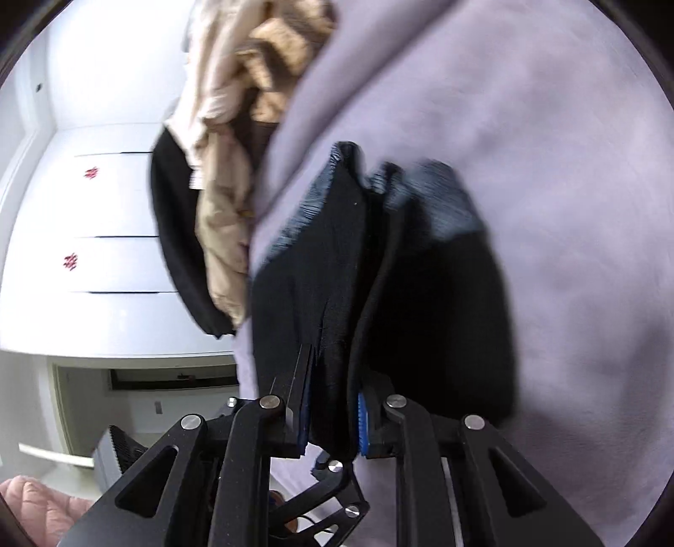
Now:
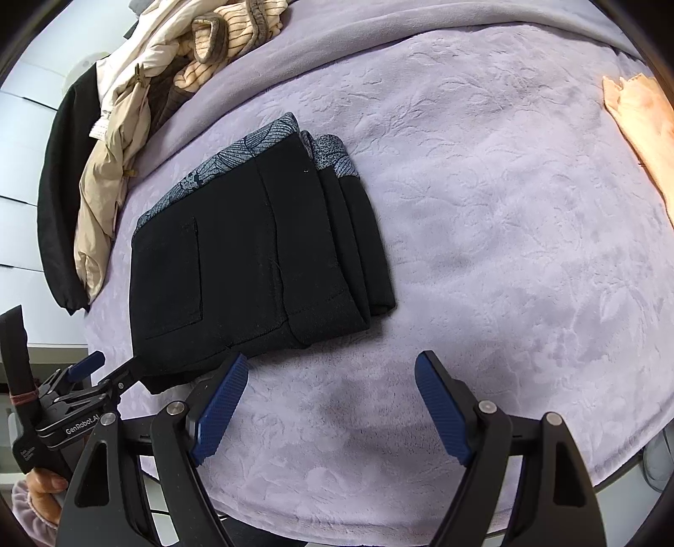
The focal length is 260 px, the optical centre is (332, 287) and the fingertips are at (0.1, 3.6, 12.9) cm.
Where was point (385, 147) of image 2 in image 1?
[510, 165]
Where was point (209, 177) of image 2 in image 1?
[296, 232]
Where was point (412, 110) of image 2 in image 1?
[527, 100]
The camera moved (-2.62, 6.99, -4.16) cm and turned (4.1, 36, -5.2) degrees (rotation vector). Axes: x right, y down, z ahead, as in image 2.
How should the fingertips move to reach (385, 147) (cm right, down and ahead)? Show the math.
Same point in image 1: (510, 165)
Lens distortion: too large to triangulate
Depth by eye ≈ 20.2 cm
Right of the camera ≈ 4.6 cm
Down from the camera ≈ -12.4 cm
From the fingertips = (right, down, depth) - fingertips = (4.6, -12.4, 20.2) - (0.1, 3.6, 12.9) = (4.5, -16.0, 7.3) cm
If I closed now, would that point be between the fingertips? no
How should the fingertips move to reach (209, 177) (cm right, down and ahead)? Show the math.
Same point in image 1: (296, 232)
Lens distortion: too large to triangulate
Depth by eye ≈ 20.3 cm
Right of the camera ≈ -11.3 cm
Down from the camera ≈ -10.1 cm
From the fingertips = (right, down, depth) - fingertips = (-11.3, -10.1, 20.3) - (0.1, 3.6, 12.9) = (-11.4, -13.7, 7.4) cm
If I closed now, would that point be between the fingertips? no
